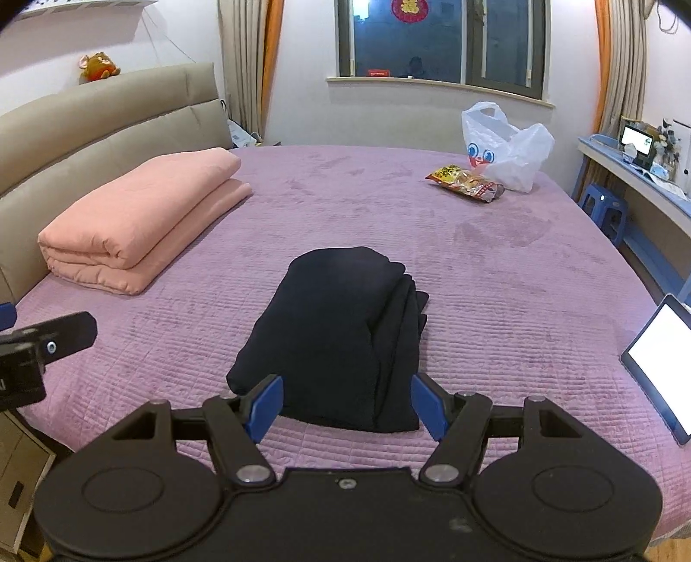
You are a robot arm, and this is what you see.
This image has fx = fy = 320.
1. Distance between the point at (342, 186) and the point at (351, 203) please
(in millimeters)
Approximately 157 millimeters
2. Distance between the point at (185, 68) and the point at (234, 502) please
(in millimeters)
Approximately 1981 millimeters
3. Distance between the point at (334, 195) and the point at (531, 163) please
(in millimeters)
Approximately 785 millimeters
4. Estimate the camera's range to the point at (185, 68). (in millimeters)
Approximately 1237 millimeters
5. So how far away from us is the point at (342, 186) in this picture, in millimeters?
Approximately 1071 millimeters
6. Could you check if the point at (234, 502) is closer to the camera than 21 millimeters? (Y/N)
N
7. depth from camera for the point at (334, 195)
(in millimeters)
Approximately 1011 millimeters
